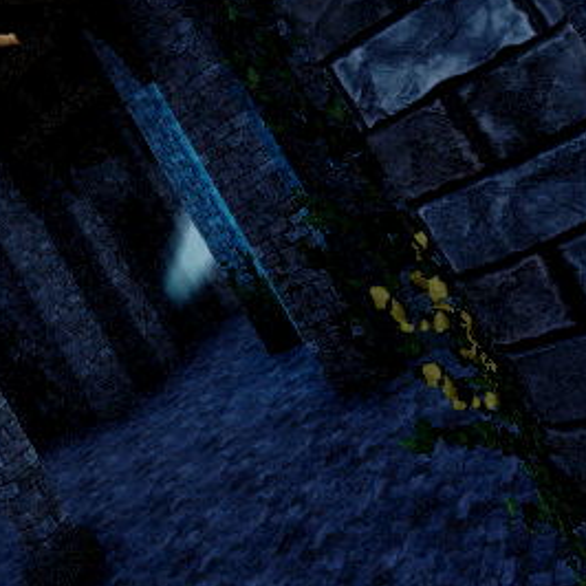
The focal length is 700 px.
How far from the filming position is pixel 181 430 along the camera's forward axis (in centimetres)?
1325

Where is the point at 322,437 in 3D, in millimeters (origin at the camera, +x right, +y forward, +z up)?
(308, 9661, -1760)

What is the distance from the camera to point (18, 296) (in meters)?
17.3

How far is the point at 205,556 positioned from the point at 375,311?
3999 mm

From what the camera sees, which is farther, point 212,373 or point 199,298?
point 199,298

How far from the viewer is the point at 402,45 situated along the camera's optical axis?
1553 millimetres

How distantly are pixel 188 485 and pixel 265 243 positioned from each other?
3598 millimetres

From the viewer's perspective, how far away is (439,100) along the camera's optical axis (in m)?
1.58

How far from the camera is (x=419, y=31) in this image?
1530mm

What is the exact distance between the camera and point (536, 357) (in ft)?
5.72

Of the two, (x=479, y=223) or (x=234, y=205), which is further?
(x=234, y=205)

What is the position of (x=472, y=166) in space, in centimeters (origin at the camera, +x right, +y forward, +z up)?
(39, 161, 29)

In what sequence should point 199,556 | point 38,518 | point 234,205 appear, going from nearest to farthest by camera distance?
point 199,556
point 38,518
point 234,205

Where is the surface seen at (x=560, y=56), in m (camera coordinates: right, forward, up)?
(0.55, 1.49, 0.50)

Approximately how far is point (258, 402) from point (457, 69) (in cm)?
1116

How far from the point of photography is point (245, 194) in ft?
32.6

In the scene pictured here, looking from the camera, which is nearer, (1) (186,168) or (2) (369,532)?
(2) (369,532)

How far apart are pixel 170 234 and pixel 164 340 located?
12.5 ft

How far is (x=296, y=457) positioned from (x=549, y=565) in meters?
4.28

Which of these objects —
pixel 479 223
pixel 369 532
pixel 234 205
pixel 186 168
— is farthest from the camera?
pixel 186 168

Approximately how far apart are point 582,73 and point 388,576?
18.2 feet

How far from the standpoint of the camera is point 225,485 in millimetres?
9834

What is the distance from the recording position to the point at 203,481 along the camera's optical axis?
1039cm
